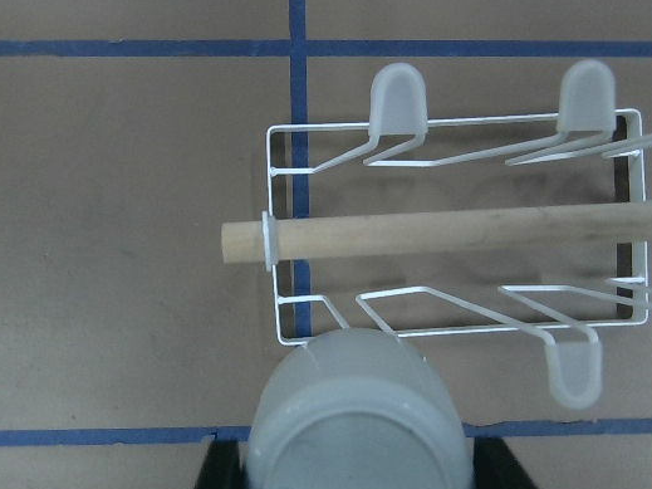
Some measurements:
Looking through the camera, the spot at (304, 224) is about 19.3 cm away.
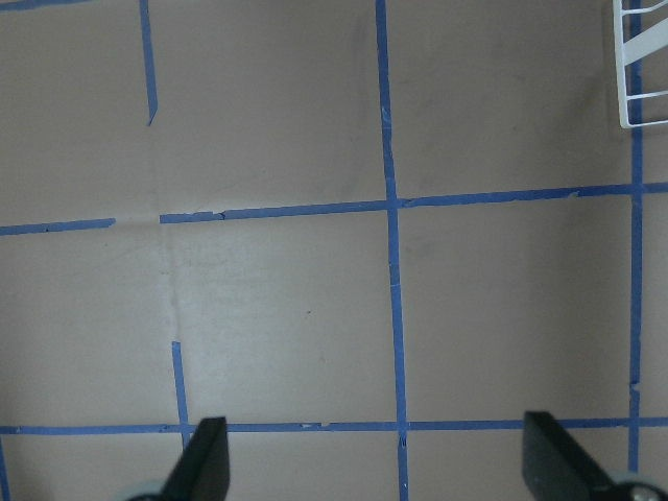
Looking through the camera, the spot at (507, 408) is about 51.4 cm away.
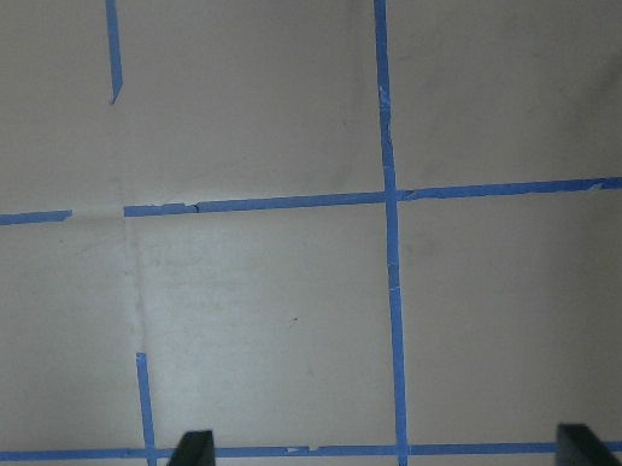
Looking through the camera, the spot at (326, 418) is about 53.2 cm away.
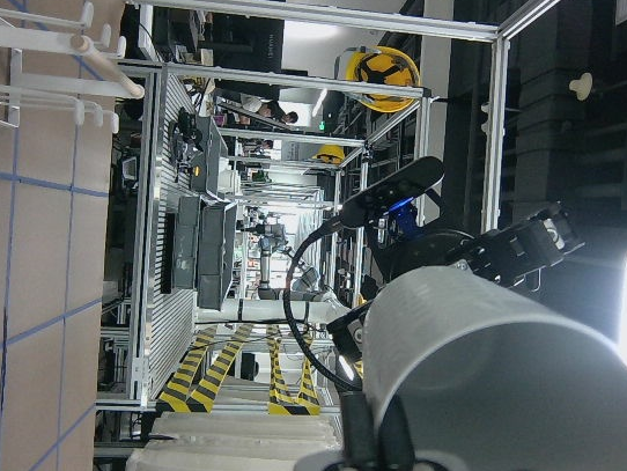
Looking through the camera, the spot at (587, 396) is about 16.6 cm away.
